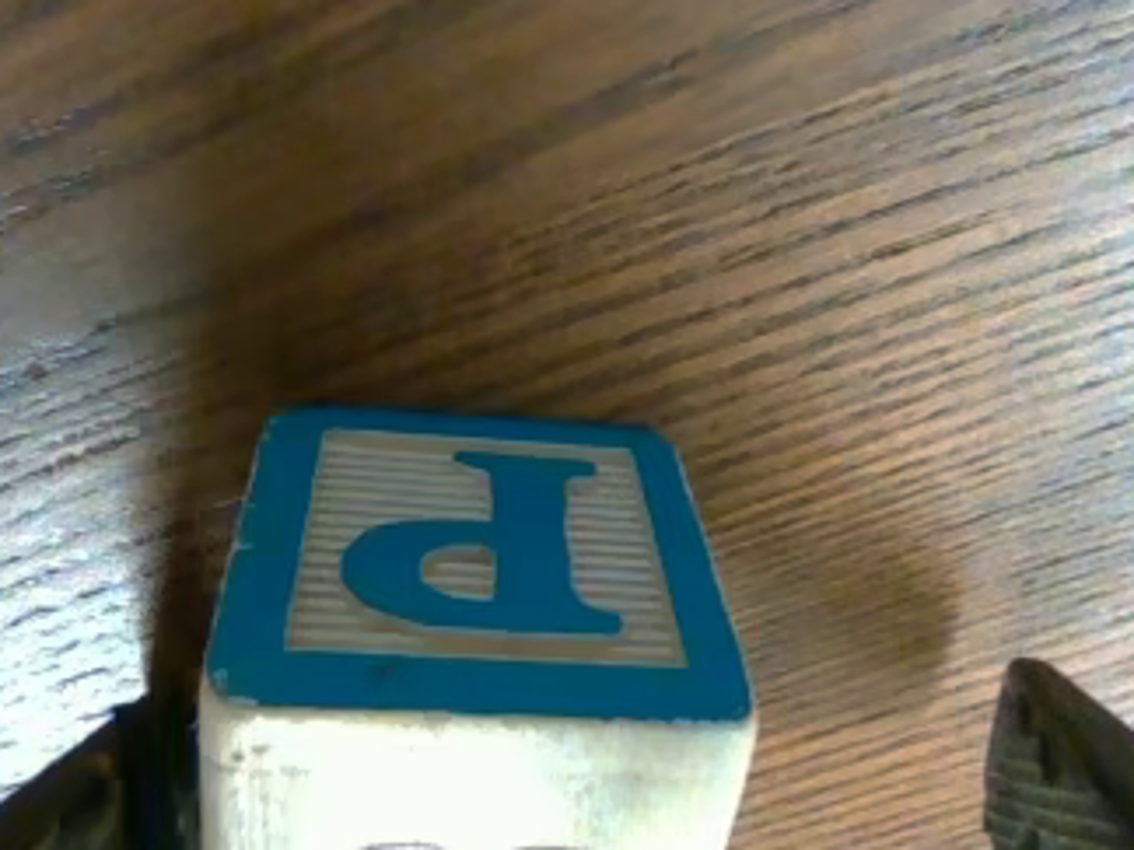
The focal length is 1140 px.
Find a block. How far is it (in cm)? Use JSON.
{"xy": [481, 725], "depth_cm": 6.1}
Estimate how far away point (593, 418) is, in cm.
8.6
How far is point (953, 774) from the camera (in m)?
0.11
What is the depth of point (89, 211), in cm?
7.5
